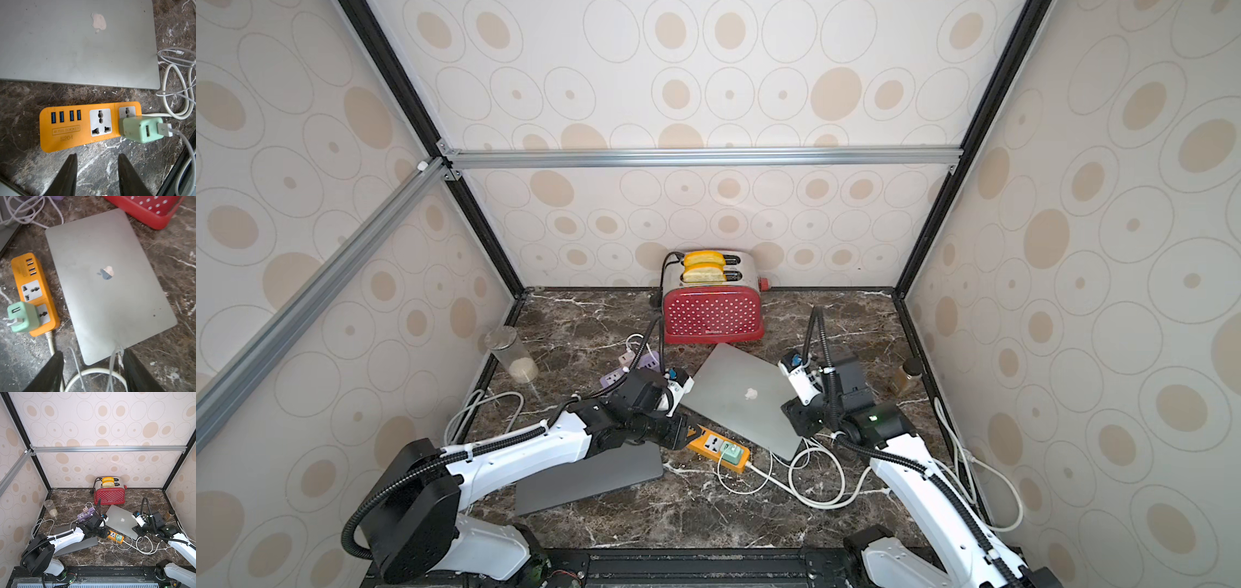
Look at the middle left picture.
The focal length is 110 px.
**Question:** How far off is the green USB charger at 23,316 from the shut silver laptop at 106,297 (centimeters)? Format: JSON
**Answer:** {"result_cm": 15.5}

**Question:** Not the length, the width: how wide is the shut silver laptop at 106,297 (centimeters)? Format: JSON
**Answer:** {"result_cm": 21.0}

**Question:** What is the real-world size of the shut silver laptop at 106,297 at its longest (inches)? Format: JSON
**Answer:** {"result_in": 11.9}

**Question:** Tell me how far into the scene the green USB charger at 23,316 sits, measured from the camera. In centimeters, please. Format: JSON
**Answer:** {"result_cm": 16.3}

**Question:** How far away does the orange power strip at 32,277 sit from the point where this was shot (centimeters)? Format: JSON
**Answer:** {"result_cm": 22.3}

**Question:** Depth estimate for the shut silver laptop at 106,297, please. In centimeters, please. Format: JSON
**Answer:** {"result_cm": 23.9}

